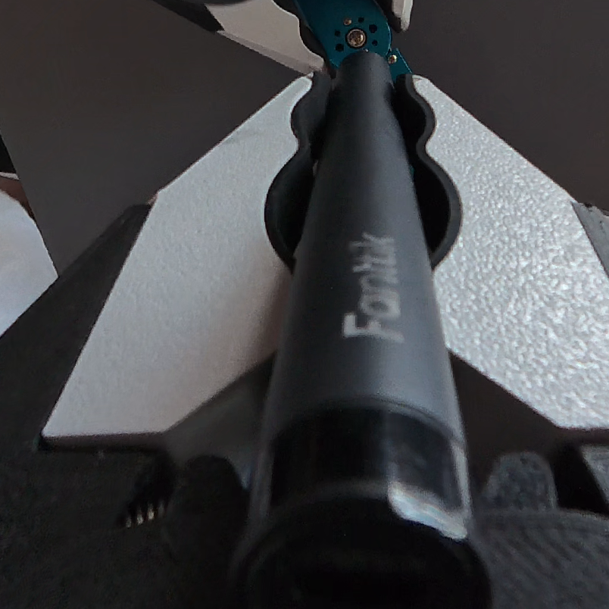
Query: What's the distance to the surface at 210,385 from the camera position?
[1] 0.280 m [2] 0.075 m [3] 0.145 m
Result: [2] 0.075 m
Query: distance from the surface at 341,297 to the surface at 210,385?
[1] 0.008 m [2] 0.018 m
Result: [2] 0.018 m
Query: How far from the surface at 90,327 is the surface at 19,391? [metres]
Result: 0.010 m
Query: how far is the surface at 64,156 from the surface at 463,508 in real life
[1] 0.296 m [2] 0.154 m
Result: [1] 0.296 m
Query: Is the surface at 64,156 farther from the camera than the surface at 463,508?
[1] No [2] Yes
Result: [2] Yes
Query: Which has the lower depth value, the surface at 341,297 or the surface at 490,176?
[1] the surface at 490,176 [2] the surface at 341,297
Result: [2] the surface at 341,297
